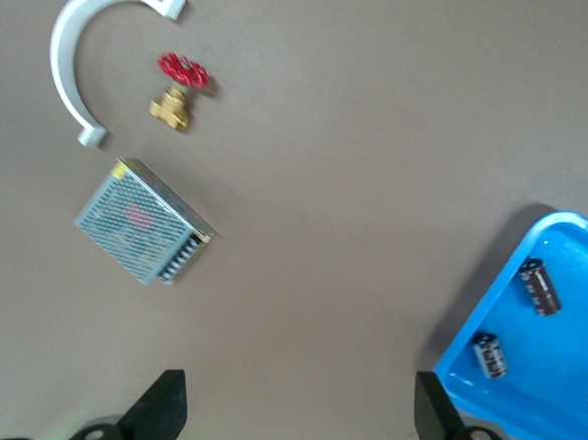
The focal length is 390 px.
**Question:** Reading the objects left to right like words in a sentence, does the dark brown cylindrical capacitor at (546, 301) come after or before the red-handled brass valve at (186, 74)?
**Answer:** After

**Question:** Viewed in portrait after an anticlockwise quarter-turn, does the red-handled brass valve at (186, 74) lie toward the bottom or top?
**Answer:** Bottom

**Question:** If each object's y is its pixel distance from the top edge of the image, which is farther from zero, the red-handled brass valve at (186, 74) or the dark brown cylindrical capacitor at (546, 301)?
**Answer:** The dark brown cylindrical capacitor

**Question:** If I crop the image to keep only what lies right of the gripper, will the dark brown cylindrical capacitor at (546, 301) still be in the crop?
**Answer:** Yes

